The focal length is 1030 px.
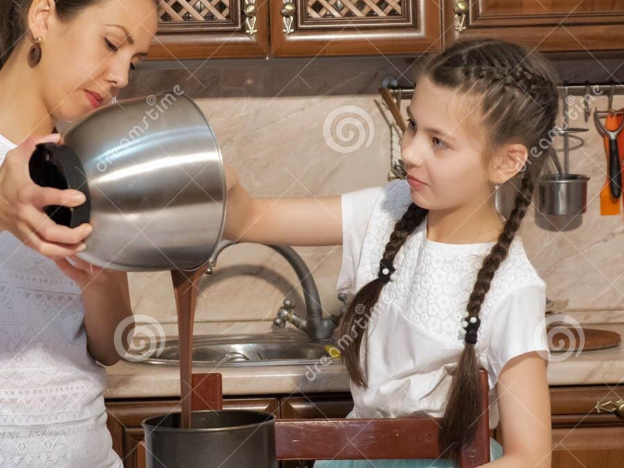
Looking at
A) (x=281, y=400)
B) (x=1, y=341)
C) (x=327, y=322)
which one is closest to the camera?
(x=1, y=341)

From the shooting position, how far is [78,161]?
78 cm

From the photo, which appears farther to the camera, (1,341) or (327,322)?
(327,322)

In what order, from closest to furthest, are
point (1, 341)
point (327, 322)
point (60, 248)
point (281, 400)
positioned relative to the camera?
point (60, 248) → point (1, 341) → point (281, 400) → point (327, 322)

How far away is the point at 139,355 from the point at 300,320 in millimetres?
354

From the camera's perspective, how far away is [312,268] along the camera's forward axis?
7.48 feet

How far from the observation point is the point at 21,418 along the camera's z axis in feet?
3.67

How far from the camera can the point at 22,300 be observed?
114 cm

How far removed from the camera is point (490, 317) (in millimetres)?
1171

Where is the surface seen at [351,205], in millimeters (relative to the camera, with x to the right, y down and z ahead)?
(51, -37, 1353)

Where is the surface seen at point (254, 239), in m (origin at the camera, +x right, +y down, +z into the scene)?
(-0.07, 0.01, 1.32)

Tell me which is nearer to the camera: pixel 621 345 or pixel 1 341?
pixel 1 341

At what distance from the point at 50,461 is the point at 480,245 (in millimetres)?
561

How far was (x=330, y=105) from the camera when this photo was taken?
2.28 m

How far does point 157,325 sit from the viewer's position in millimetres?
2265

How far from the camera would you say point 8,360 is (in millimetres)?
1129

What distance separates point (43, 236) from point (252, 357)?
1.43 metres

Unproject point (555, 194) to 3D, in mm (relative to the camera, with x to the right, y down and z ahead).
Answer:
(512, -83, 2216)

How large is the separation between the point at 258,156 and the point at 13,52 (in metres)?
1.07

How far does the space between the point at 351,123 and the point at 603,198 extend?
0.58m

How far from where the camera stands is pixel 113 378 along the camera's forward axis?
180 centimetres

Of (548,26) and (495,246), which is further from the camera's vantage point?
(548,26)

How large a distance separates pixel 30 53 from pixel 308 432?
21.7 inches
